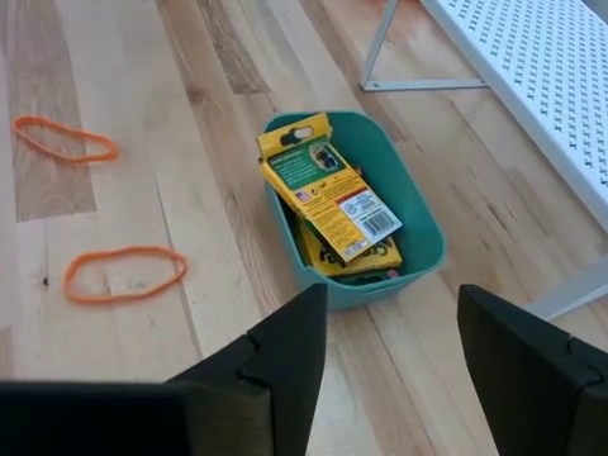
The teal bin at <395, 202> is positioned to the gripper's right.
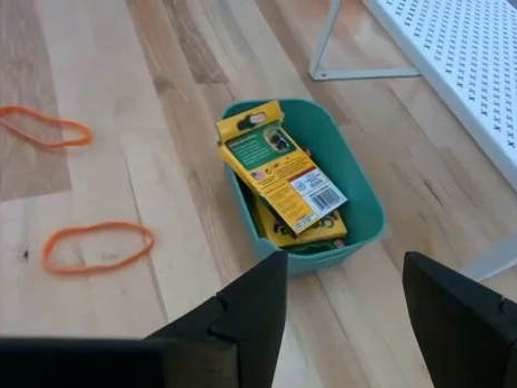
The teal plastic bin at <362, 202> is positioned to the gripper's right.
